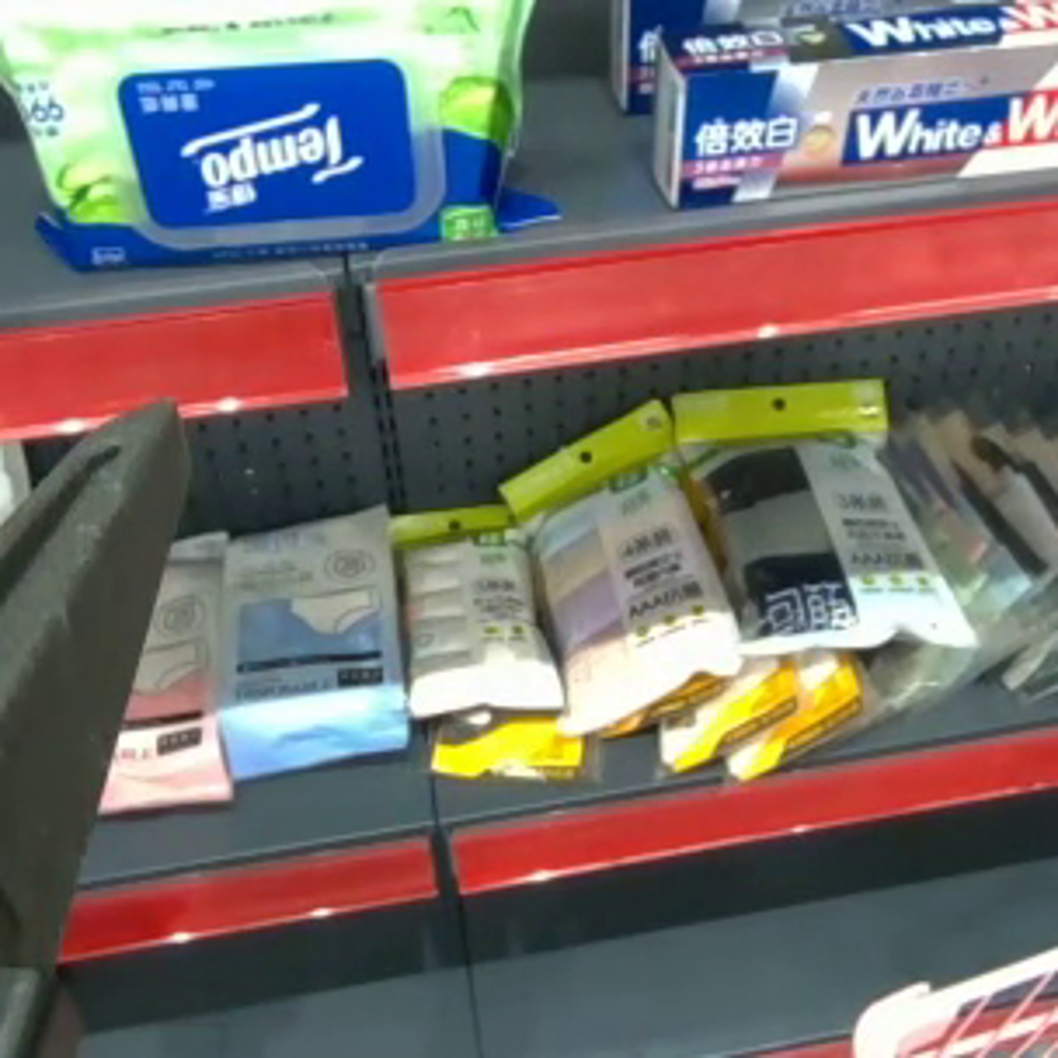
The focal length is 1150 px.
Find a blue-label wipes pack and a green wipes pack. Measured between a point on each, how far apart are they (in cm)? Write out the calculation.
Blue-label wipes pack: at (314, 673), depth ≈ 75.7 cm
Green wipes pack: at (269, 99), depth ≈ 39.0 cm
Gap across the image ≈ 26.0 cm
Depth gap = 75.7 - 39.0 = 36.7 cm
Total distance = √(gap across the image² + depth gap²) = √(26.0² + 36.7²) = 45.0 cm
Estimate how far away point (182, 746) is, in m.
0.734
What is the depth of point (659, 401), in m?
0.855
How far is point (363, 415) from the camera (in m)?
0.823
